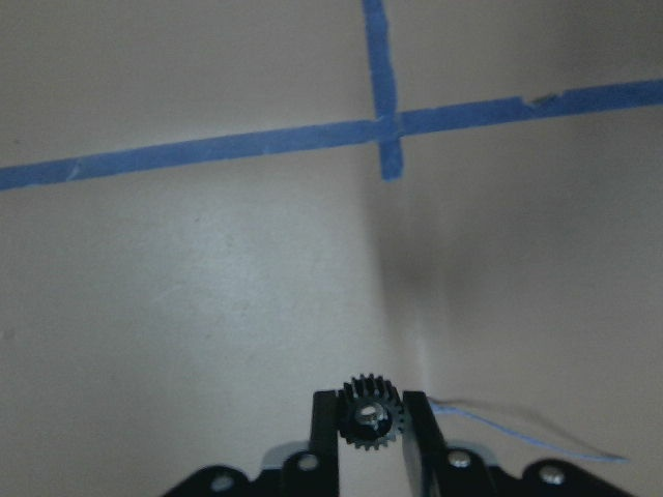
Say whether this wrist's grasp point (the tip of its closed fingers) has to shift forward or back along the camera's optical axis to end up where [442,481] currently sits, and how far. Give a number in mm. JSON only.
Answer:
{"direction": "back", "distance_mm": 55}

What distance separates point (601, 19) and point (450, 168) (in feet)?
0.267

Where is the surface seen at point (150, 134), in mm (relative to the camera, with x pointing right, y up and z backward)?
(-80, 50, -209)

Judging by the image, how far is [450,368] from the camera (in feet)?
0.716

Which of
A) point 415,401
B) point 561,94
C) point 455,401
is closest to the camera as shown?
point 415,401

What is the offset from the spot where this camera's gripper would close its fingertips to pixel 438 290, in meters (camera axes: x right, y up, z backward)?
(0.035, 0.039, -0.052)

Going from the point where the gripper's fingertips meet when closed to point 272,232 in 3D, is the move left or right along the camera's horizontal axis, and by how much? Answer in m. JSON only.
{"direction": "left", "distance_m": 0.039}

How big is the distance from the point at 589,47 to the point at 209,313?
0.196 m

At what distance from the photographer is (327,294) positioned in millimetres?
216

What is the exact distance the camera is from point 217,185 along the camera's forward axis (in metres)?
0.211

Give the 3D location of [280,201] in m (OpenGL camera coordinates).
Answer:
(-0.023, 0.021, -0.210)

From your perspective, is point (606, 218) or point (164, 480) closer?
point (606, 218)

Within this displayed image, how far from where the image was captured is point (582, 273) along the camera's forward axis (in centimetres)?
20.7

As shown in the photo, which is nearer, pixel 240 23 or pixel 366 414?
pixel 366 414

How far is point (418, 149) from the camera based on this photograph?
0.665 feet

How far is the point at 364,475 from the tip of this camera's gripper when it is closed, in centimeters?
8.7

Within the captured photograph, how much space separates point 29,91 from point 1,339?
118 millimetres

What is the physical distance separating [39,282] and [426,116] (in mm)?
191

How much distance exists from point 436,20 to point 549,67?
0.049m

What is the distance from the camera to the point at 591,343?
21.2 cm

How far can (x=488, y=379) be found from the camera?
218 mm

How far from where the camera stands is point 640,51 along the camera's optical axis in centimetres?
19.0

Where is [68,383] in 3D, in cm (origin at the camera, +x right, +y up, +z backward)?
(-12.9, -6.6, -23.3)

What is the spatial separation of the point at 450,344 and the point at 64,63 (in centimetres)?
20.9

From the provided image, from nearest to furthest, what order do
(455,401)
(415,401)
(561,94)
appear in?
(415,401)
(561,94)
(455,401)

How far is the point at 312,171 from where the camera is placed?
20.7 centimetres

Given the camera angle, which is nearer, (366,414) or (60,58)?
(366,414)
